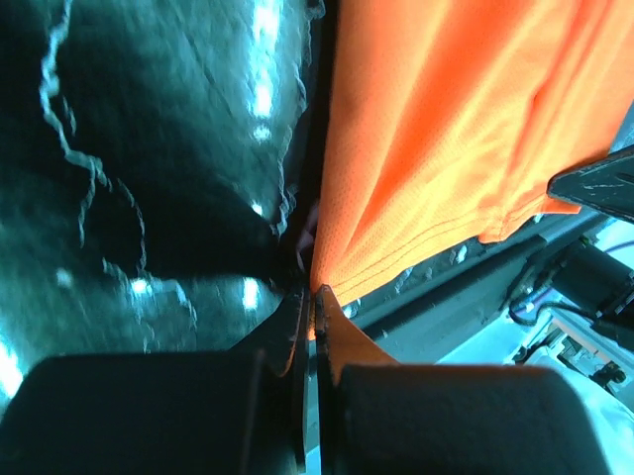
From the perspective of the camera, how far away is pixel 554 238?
0.382 meters

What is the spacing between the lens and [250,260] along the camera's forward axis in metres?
0.130

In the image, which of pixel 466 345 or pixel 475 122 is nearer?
pixel 475 122

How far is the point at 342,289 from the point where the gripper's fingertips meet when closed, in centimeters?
2.1

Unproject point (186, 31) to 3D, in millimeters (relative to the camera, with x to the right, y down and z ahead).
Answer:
(-26, -42, 76)

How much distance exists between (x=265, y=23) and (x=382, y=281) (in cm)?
13.5

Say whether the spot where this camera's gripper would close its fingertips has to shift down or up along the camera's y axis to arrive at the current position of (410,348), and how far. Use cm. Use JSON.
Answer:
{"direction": "down", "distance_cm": 6.8}

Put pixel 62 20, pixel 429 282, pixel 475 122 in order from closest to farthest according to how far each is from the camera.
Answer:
pixel 62 20
pixel 475 122
pixel 429 282

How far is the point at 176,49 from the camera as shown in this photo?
0.254 feet

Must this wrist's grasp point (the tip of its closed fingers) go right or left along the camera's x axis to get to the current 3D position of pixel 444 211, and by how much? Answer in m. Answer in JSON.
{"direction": "right", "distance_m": 0.064}

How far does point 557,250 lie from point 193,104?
41.9 centimetres

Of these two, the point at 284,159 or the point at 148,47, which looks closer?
the point at 148,47

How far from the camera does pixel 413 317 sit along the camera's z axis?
26.9cm

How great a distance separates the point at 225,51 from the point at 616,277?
44.2 cm

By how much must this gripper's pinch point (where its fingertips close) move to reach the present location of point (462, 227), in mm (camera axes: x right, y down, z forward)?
(82, -27, 67)

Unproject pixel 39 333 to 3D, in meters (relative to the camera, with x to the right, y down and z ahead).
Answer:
(-0.071, 0.024, 0.097)

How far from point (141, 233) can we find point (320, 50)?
6.5cm

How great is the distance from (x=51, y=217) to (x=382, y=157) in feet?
0.307

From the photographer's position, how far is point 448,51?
126mm

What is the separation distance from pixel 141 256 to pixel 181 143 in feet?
0.109

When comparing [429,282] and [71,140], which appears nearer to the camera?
[71,140]

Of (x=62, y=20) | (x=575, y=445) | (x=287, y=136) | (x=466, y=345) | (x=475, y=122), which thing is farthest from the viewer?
(x=466, y=345)

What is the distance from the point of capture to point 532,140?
197mm

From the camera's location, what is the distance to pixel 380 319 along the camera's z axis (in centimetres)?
24.3

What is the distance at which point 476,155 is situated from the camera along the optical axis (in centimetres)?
17.6

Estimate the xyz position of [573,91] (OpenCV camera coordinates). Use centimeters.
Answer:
(12.8, -7.5, 19.2)

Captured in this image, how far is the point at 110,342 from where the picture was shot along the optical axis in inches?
4.47
